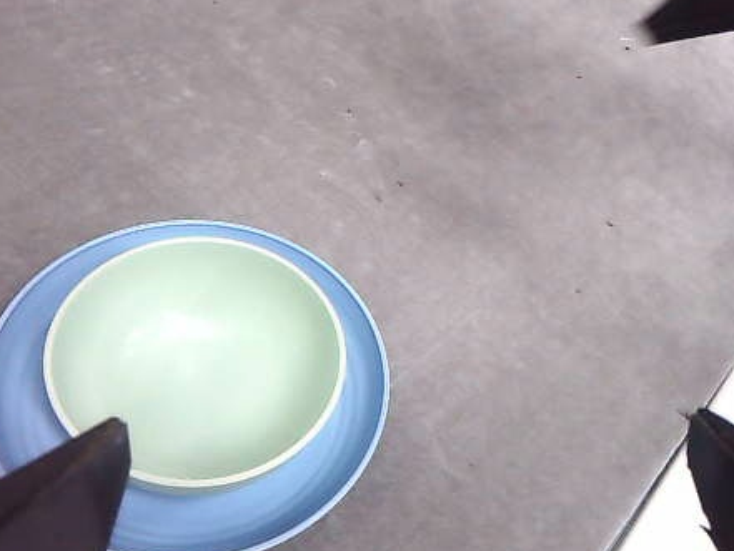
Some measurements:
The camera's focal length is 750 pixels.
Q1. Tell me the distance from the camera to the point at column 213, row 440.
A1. 0.399 m.

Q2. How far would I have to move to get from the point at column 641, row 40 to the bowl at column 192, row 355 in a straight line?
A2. 0.570 m.

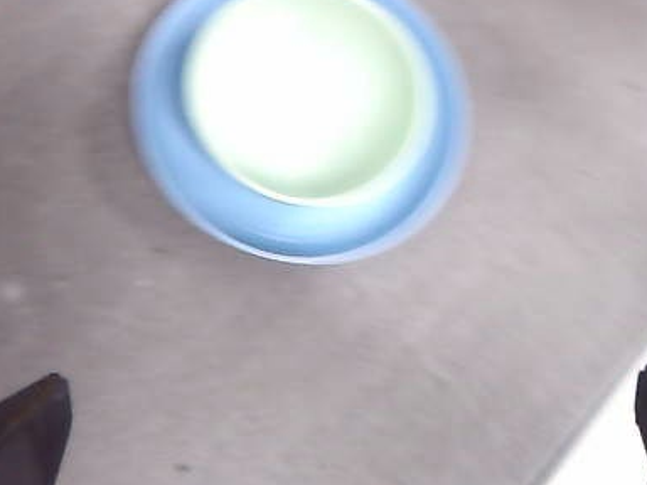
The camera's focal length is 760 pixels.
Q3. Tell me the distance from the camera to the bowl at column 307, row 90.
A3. 0.494 m.

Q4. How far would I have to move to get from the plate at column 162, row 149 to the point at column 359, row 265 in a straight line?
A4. 0.138 m.

